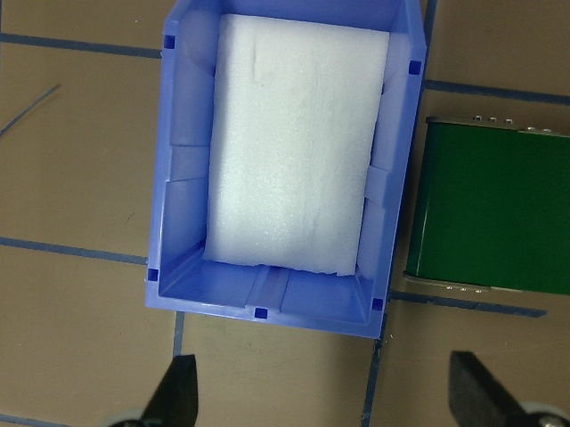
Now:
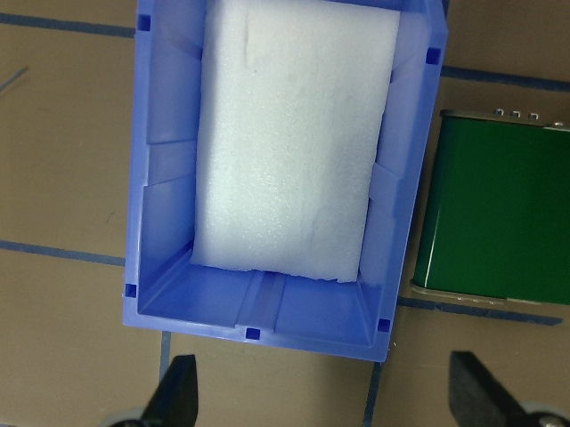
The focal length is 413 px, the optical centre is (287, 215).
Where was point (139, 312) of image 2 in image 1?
[160, 295]
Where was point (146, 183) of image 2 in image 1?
[168, 179]
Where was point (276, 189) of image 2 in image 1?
[281, 190]
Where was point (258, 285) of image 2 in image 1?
[265, 277]
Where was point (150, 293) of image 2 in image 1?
[169, 279]
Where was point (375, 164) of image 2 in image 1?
[369, 166]
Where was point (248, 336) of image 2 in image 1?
[256, 316]
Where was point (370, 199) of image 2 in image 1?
[366, 198]
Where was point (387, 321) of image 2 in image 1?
[380, 300]
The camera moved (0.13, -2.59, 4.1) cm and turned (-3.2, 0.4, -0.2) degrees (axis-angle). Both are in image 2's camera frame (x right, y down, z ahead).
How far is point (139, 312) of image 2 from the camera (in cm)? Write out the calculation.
In image 1: (160, 295)
Lens distortion: small
Corrected for the turn = (160, 295) rotated by (3.2, -0.4, 0.2) degrees = (158, 271)
Disparity in y = 271 - 312 = -41 px
Pixels from centre = 271 - 215 = 56 px
Depth = (focal length × move down - pixels from centre × move ahead) / disparity = (413 × (-2.59) - 56 × 4.1) / (-41) = (-1069.67 - 229.6) / (-41) = -1299.27 / (-41) = 31.7 cm
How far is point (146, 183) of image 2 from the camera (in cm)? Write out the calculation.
In image 1: (168, 179)
Lens distortion: small
Corrected for the turn = (168, 179) rotated by (3.2, -0.4, 0.2) degrees = (164, 155)
Disparity in y = 155 - 183 = -28 px
Pixels from centre = 155 - 215 = -60 px
Depth = (focal length × move down - pixels from centre × move ahead) / disparity = (413 × (-2.59) - (-60) × 4.1) / (-28) = (-1069.67 - (-246)) / (-28) = -823.67 / (-28) = 29.4 cm
